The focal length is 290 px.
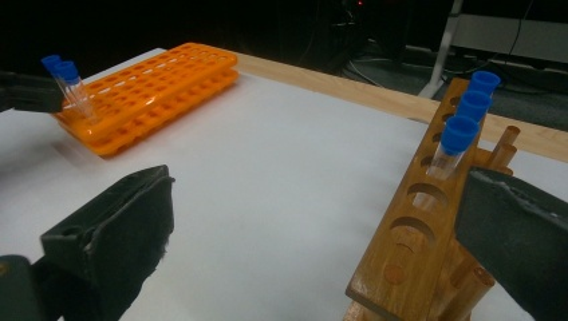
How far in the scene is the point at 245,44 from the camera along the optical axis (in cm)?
161.8

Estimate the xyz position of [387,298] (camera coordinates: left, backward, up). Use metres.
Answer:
(-0.047, -0.130, -0.062)

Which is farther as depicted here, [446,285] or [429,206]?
[446,285]

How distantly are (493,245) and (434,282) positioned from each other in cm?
7.2

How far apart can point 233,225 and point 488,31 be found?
1611 mm

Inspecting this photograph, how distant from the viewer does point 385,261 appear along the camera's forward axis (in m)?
0.143

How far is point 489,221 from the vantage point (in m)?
0.074

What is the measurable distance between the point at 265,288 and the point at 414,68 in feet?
6.336

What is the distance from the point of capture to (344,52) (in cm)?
184.8

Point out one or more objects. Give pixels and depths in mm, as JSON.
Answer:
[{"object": "wooden rack", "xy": [415, 226], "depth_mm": 161}]

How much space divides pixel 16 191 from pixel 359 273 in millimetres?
383

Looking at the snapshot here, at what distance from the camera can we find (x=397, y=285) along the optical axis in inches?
5.27

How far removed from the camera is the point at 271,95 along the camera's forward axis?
17.46 inches

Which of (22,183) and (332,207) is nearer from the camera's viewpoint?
(332,207)

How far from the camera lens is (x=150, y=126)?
373mm

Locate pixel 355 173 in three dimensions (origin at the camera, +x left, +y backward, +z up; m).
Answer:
(-0.077, -0.309, -0.014)

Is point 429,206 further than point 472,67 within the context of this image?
No

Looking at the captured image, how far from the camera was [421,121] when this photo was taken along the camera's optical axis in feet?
1.322
